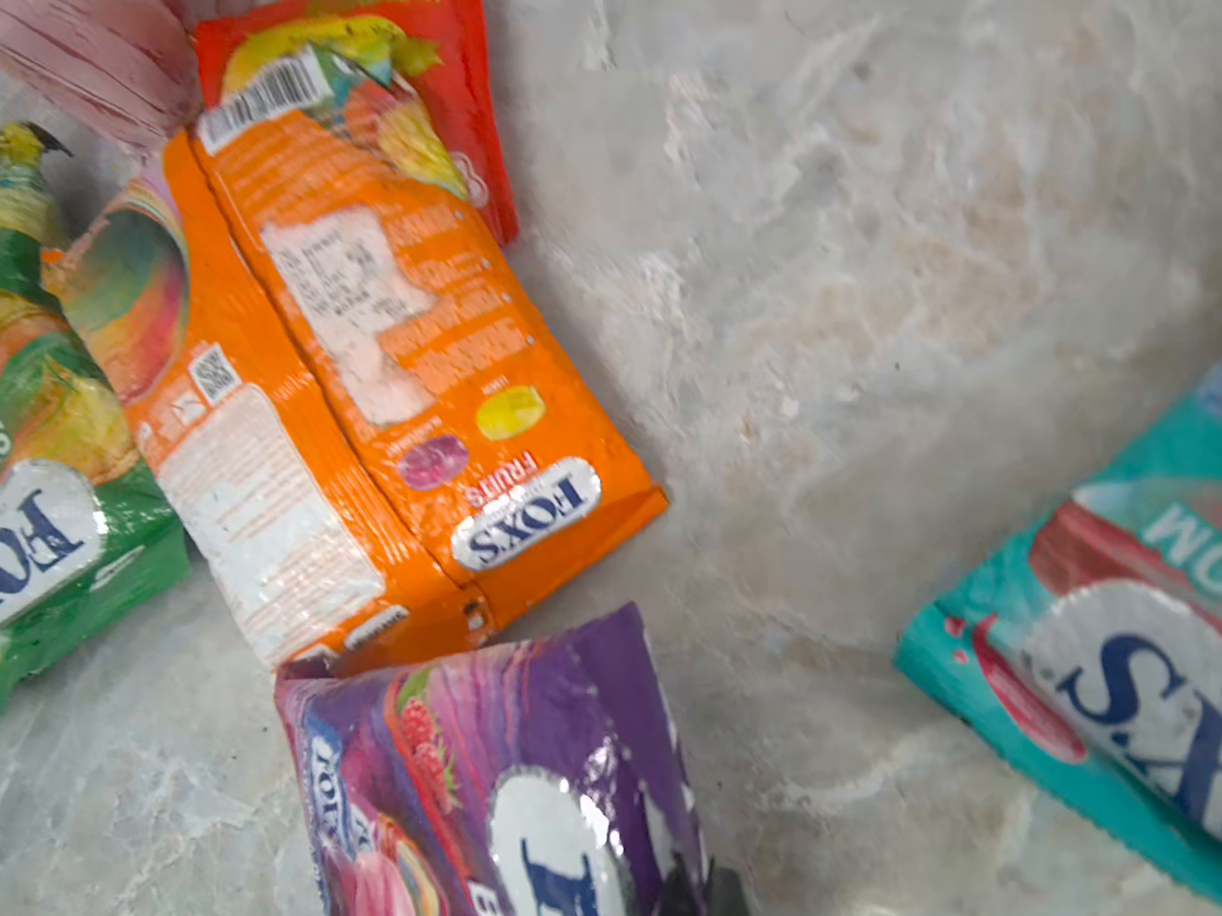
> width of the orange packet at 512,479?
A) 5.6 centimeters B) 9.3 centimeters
A) 5.6 centimeters
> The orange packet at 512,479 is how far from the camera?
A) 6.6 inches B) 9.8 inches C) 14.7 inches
A) 6.6 inches
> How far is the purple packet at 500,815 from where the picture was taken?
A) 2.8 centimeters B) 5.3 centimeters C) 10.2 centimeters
C) 10.2 centimeters
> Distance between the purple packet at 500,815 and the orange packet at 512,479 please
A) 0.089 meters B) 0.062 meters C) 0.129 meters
A) 0.089 meters
